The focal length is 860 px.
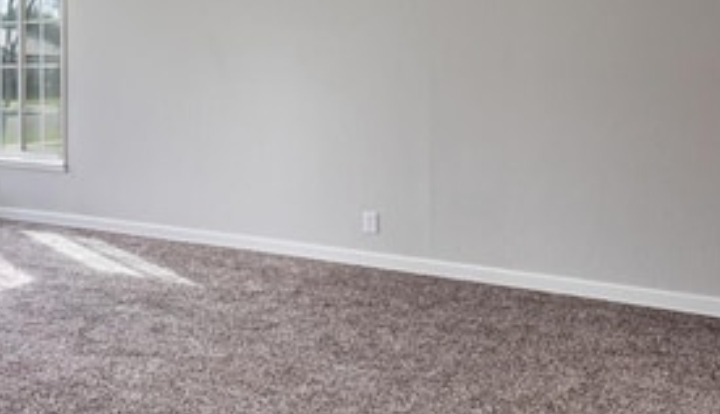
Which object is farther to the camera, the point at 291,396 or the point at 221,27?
the point at 221,27

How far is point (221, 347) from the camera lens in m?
3.72

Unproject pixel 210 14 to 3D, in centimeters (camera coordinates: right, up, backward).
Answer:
(-99, 128, -555)

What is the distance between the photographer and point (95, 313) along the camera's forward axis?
4135mm

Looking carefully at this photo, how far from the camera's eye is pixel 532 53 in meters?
4.74

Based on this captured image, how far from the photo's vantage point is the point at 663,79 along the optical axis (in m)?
4.49

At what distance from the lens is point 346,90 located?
205 inches

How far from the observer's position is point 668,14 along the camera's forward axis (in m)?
4.44

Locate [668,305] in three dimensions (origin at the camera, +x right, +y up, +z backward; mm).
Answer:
(1499, -472, -4615)

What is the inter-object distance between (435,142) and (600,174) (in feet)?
2.92

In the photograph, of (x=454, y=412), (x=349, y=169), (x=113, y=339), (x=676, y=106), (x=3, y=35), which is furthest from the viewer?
(x=3, y=35)

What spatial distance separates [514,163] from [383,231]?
34.8 inches

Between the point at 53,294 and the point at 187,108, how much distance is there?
5.80 ft

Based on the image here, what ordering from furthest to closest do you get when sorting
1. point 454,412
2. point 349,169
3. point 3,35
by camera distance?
point 3,35 → point 349,169 → point 454,412

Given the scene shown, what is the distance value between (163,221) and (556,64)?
2.81m

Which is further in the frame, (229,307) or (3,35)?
(3,35)

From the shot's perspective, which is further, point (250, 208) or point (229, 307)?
point (250, 208)

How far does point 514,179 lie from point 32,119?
3.76 m

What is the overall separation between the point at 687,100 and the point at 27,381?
3322 mm

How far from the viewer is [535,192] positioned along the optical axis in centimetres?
483

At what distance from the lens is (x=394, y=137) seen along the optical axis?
5.13 m

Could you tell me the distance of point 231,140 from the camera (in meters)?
5.60

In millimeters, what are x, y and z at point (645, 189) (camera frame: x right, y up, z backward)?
(1399, 100, -4596)
